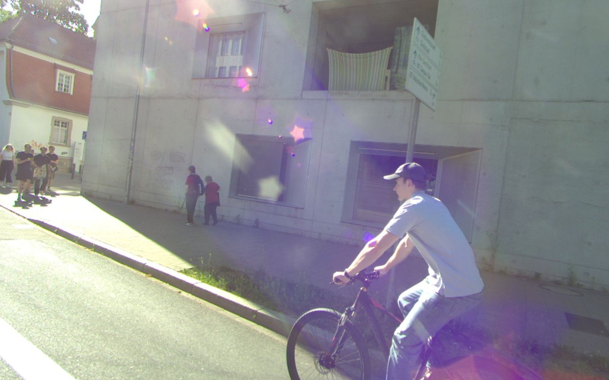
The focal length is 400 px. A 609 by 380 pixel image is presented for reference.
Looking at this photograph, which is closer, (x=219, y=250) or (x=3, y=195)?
(x=219, y=250)

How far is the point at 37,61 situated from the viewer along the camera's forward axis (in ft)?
91.6

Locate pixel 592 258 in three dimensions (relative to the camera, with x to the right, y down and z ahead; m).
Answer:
(5.84, 1.33, 7.87)

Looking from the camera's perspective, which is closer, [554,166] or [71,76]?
[554,166]

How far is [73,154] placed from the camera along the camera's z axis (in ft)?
99.0

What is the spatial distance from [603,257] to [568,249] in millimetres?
617

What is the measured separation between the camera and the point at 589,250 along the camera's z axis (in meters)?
7.91

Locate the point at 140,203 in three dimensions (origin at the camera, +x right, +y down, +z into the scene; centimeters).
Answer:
(-590, 47, 1447)

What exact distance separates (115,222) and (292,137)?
514 cm

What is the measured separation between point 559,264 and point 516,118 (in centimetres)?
315

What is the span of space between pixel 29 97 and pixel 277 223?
79.9ft

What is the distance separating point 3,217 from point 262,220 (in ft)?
21.3

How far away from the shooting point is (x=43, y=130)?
92.9ft

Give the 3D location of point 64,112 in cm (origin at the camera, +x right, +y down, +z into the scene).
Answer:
(-1737, -539, 2932)

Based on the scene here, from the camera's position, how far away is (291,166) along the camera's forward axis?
11909 mm

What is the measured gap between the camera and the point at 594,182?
7921 mm

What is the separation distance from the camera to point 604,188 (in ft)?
25.7

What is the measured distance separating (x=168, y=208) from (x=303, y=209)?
17.5 feet

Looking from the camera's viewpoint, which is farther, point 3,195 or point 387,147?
point 3,195

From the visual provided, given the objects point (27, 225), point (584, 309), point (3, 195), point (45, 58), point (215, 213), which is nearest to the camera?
point (584, 309)

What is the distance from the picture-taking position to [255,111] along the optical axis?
39.9 feet

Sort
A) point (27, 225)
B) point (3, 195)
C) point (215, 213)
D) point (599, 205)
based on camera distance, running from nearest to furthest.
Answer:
point (599, 205)
point (27, 225)
point (215, 213)
point (3, 195)

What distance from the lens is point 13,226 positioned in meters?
9.15
